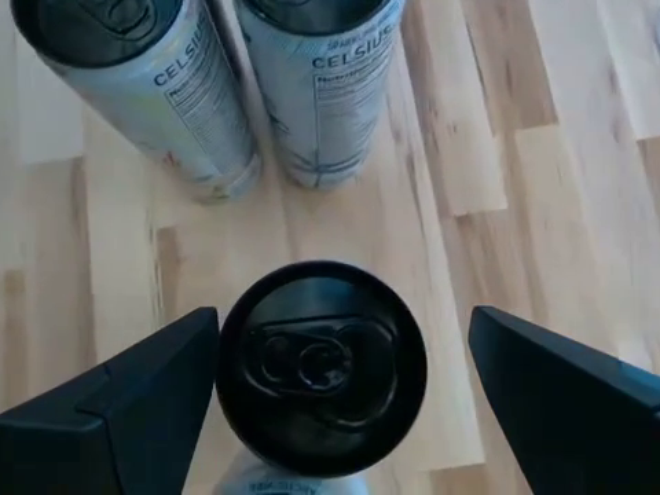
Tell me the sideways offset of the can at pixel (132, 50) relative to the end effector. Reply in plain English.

2.5 inches to the left.

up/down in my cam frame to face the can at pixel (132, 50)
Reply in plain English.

The gripper should go up.

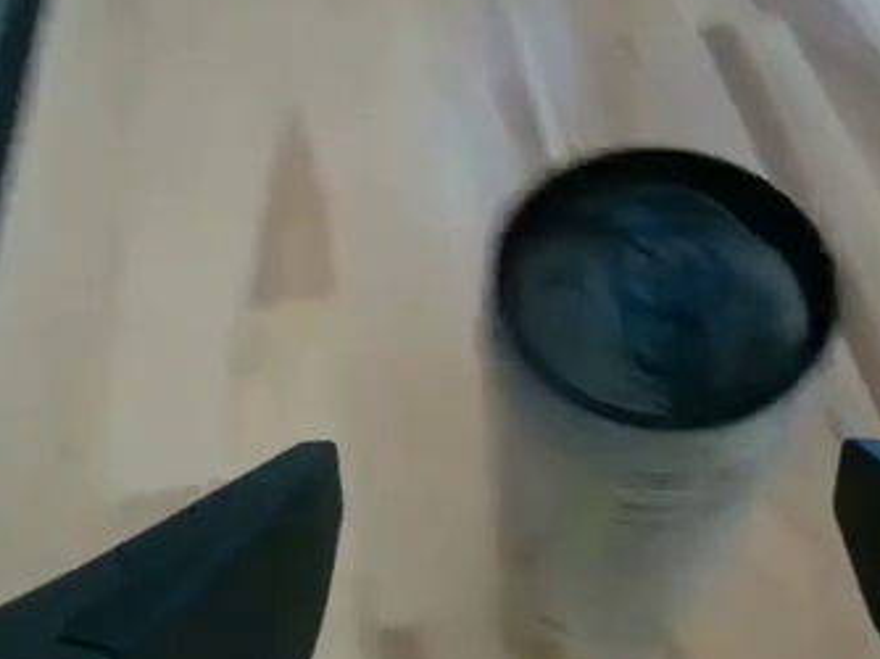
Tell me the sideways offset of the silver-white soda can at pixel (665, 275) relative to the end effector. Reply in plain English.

0.5 inches to the right.

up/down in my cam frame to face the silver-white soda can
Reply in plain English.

The gripper should go up.

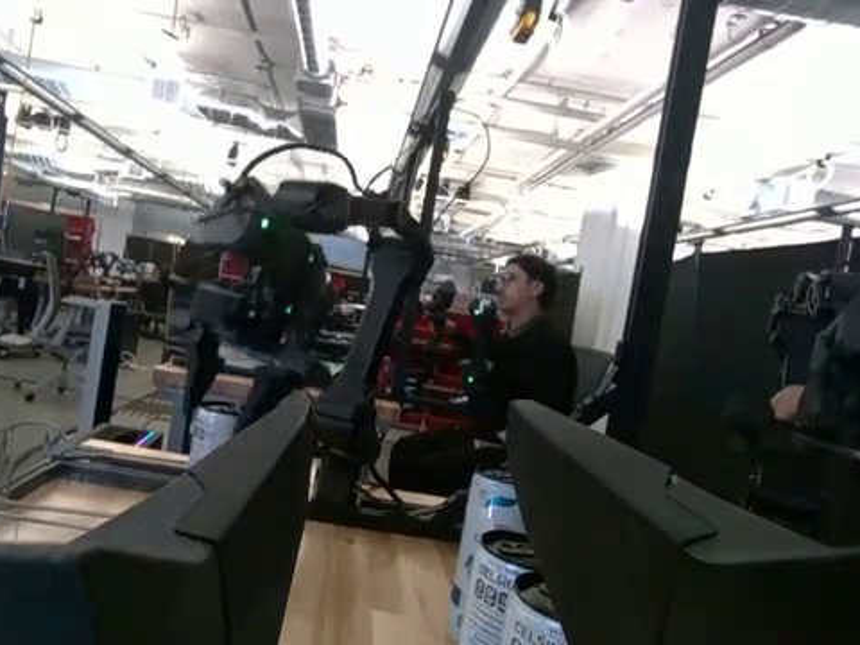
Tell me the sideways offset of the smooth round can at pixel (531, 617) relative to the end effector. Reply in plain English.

2.7 inches to the right.

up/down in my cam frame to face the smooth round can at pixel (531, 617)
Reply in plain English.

The gripper should go down.

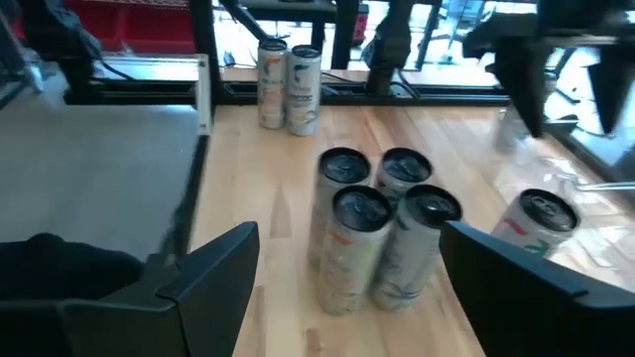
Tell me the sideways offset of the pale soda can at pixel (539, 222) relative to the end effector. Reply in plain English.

7.2 inches to the right.

